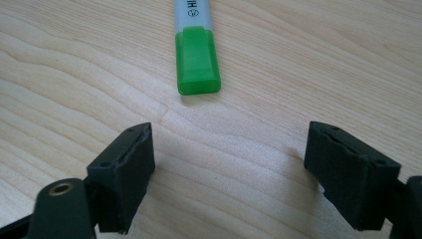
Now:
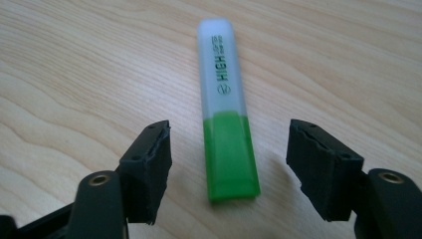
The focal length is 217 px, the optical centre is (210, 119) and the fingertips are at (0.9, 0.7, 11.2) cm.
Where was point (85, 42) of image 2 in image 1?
out of view
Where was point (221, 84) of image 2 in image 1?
[191, 9]
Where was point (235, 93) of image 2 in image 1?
[203, 14]
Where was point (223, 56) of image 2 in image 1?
out of view
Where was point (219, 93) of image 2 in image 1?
[189, 15]
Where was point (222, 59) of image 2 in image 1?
out of view
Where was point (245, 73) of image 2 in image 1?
[214, 10]
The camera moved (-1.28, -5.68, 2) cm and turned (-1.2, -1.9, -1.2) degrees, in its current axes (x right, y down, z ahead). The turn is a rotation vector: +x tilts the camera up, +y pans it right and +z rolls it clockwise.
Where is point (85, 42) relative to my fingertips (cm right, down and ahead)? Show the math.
In image 1: out of view, so can't triangulate
Depth by eye ≈ 16.1 cm
Right of the camera ≈ -9.4 cm
Down from the camera ≈ -5.8 cm
From the fingertips = (right, down, depth) - fingertips = (-9.4, -5.8, 16.1) - (0.9, 0.7, 11.2) = (-10.3, -6.5, 4.9) cm
Is that point where the fingertips would close? no
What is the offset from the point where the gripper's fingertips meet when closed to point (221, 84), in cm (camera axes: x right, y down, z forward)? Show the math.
In image 1: (191, 9)
Lens distortion: small
With the camera's turn undone = (191, 9) rotated by (1.2, 1.9, 1.2) degrees = (200, 3)
Shift in y = 3 - 84 = -81 px
Pixels from centre = 3 - 119 = -116 px
Depth = (focal length * move down - pixels from centre * move ahead) / shift = (217 * (-5.68) - (-116) * 2) / (-81) = (-1232.56 - (-232)) / (-81) = -1000.56 / (-81) = 12.4 cm
Right of the camera = (x - centre x) * depth / focal length = (221 - 210) * 12.4 / 217 = 0.6 cm
Down from the camera = (y - centre y) * depth / focal length = (84 - 119) * 12.4 / 217 = -2.0 cm
From the fingertips = (right, down, depth) - fingertips = (0.6, -2.0, 12.4) - (0.9, 0.7, 11.2) = (-0.3, -2.7, 1.2) cm
Is that point where the fingertips would close? no
